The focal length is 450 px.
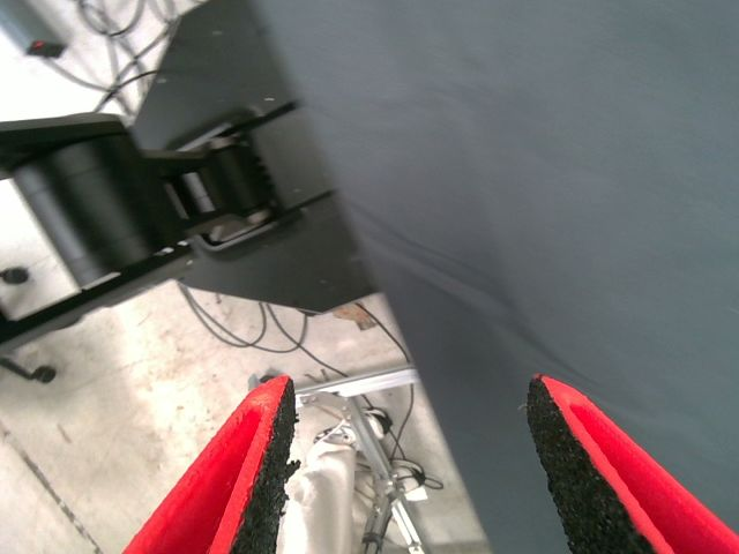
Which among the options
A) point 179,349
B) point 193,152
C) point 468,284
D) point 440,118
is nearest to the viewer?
point 440,118

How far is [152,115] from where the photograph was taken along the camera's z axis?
899 mm

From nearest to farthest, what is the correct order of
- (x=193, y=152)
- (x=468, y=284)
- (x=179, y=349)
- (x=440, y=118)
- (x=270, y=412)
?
(x=270, y=412)
(x=440, y=118)
(x=468, y=284)
(x=193, y=152)
(x=179, y=349)

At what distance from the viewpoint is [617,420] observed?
0.24 metres

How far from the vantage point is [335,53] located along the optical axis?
210mm

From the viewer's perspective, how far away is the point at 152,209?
1.536 feet

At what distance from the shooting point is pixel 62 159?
40.5 centimetres

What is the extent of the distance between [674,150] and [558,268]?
0.229 feet

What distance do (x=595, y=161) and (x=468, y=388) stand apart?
0.440 ft

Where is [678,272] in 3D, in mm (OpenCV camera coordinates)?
(144, -6, 207)

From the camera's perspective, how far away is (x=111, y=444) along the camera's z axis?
1745mm

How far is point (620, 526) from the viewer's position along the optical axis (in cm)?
6.1

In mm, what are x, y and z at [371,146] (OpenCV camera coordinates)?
(-1, -69, 220)

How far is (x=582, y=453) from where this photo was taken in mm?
70

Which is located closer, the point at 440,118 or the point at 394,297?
the point at 440,118

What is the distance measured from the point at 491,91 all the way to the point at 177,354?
152.0 cm

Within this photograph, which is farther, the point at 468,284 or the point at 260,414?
the point at 468,284

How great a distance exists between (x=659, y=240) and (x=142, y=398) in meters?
1.77

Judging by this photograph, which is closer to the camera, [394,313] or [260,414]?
[260,414]

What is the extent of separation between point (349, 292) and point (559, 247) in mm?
704

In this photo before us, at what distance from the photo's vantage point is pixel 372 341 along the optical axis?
4.273ft

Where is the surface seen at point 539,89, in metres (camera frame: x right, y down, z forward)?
(0.074, -0.086, 0.195)

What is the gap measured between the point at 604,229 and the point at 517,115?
2.63 inches
